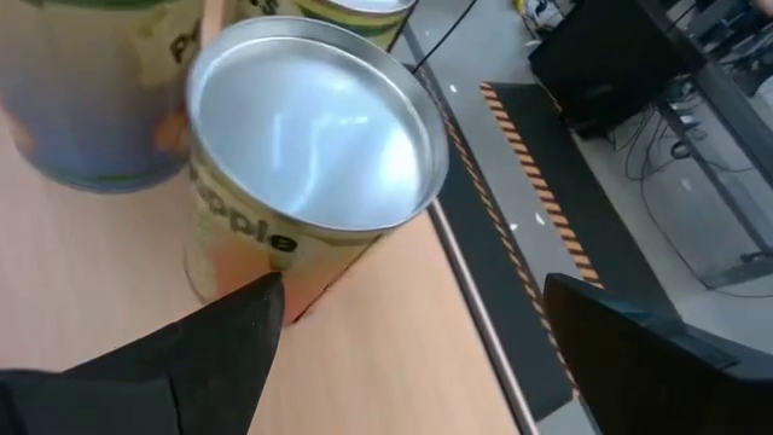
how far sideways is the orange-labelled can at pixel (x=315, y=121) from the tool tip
Around 0.030 metres to the left.
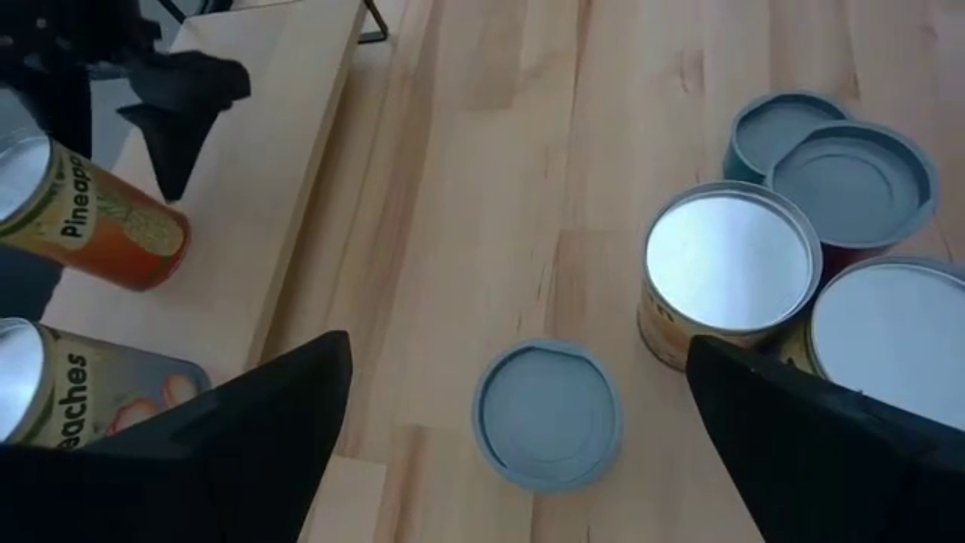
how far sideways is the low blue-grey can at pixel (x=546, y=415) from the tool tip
Around 0.017 metres to the right.
